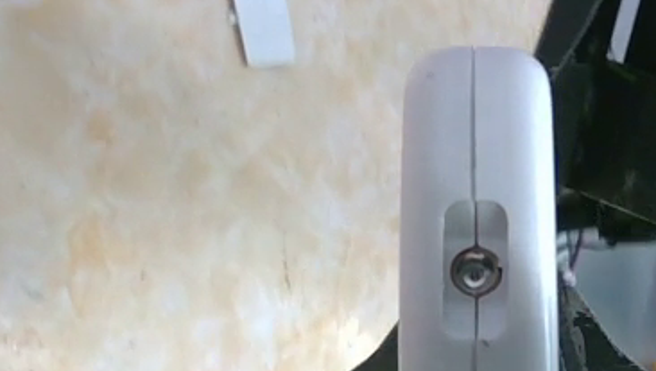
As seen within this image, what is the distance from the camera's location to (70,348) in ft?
1.064

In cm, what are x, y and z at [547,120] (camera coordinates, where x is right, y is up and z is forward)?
(2.4, 0.7, 8.2)

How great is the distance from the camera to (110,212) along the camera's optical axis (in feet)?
1.134

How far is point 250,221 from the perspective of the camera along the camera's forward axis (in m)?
0.403

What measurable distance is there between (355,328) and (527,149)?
0.384 m

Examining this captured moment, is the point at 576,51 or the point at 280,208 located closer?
the point at 576,51

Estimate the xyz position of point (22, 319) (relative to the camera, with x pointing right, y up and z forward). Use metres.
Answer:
(-0.109, -0.050, 0.313)

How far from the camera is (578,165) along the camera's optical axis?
0.872ft

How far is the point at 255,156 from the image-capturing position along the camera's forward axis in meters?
0.412

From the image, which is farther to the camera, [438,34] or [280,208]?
[438,34]

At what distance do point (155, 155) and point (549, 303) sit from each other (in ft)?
1.003

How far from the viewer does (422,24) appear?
54.8 cm

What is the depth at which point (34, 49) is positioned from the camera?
13.02 inches

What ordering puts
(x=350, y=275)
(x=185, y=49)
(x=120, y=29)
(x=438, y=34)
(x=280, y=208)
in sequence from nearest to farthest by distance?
(x=120, y=29) → (x=185, y=49) → (x=280, y=208) → (x=350, y=275) → (x=438, y=34)

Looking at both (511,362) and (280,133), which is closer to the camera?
(511,362)

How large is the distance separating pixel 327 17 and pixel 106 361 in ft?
0.762

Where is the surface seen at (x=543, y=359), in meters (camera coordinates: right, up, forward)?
(0.021, -0.017, 0.074)

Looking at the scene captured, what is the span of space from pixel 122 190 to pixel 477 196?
0.291m

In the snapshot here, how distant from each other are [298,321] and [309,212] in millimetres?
60

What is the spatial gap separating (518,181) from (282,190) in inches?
13.64

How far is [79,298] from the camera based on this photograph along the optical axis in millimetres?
331

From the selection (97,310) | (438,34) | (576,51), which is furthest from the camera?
(438,34)

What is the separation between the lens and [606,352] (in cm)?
10.4
